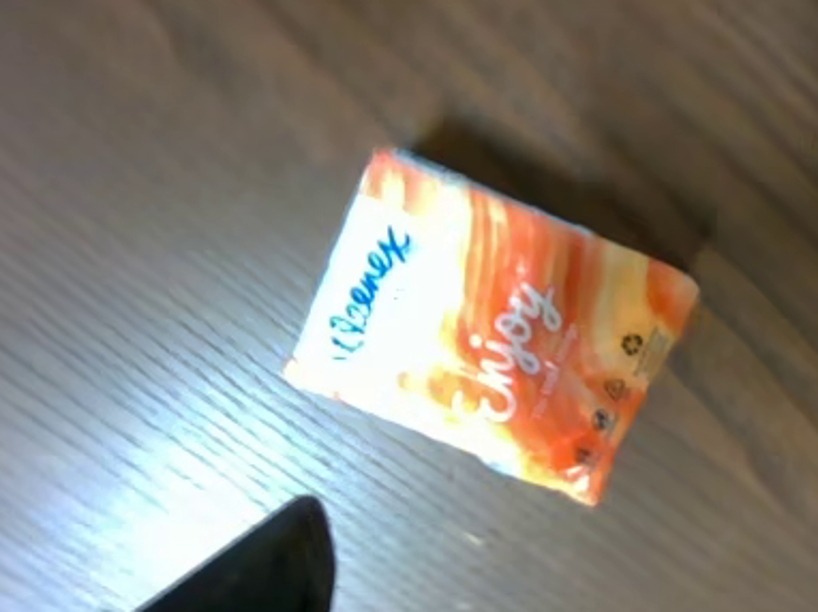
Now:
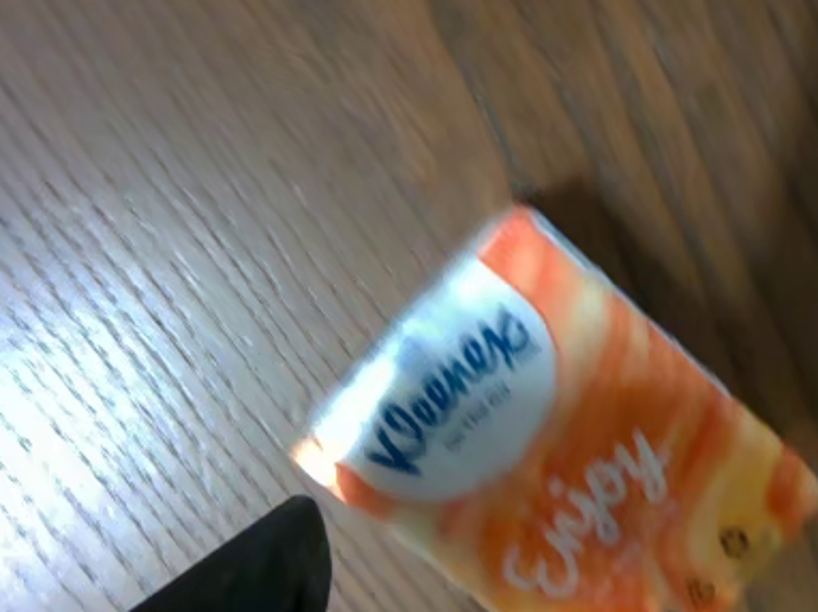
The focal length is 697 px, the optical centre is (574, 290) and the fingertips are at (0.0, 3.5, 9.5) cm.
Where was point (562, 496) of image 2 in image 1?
[482, 347]
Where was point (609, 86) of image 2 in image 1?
[442, 43]
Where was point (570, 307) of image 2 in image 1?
[435, 206]
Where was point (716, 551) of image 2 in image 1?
[620, 355]
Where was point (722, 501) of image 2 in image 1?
[612, 316]
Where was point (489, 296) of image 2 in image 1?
[376, 219]
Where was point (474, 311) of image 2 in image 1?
[370, 233]
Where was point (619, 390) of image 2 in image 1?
[493, 255]
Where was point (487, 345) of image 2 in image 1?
[384, 253]
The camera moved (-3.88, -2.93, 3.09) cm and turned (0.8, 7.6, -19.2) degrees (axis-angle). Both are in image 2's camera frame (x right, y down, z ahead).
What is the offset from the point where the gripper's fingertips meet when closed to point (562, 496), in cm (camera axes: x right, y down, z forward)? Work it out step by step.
Same point in image 1: (482, 347)
Lens distortion: small
Corrected for the turn = (482, 347) rotated by (-0.8, -7.6, 19.2) degrees = (371, 308)
Shift in x = 371 - 562 = -191 px
Pixels from centre = 371 - 574 = -203 px
Depth = (focal length * move right - pixels from centre * move ahead) / shift = (697 * (-3.88) - (-203) * 3.09) / (-191) = (-2704.36 - (-627.27)) / (-191) = -2077.09 / (-191) = 10.9 cm
Right of the camera = (x - centre x) * depth / focal length = (562 - 574) * 10.9 / 697 = -0.2 cm
Down from the camera = (y - centre y) * depth / focal length = (496 - 290) * 10.9 / 697 = 3.2 cm
Offset = (right, down, depth) - fingertips = (-0.2, 3.2, 10.9) - (0.0, 3.5, 9.5) = (-0.2, -0.3, 1.4) cm
Is that point where the fingertips would close? maybe
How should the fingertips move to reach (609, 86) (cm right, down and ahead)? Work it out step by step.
Same point in image 1: (442, 43)
Lens distortion: small
Corrected for the turn = (442, 43) rotated by (-0.8, -7.6, 19.2) degrees = (436, 2)
Shift in x = 436 - 609 = -173 px
Pixels from centre = 436 - 574 = -138 px
Depth = (focal length * move right - pixels from centre * move ahead) / shift = (697 * (-3.88) - (-138) * 3.09) / (-173) = (-2704.36 - (-426.42)) / (-173) = -2277.94 / (-173) = 13.2 cm
Right of the camera = (x - centre x) * depth / focal length = (609 - 574) * 13.2 / 697 = 0.7 cm
Down from the camera = (y - centre y) * depth / focal length = (86 - 290) * 13.2 / 697 = -3.9 cm
Offset = (right, down, depth) - fingertips = (0.7, -3.9, 13.2) - (0.0, 3.5, 9.5) = (0.7, -7.4, 3.7) cm
Is that point where the fingertips would close? no
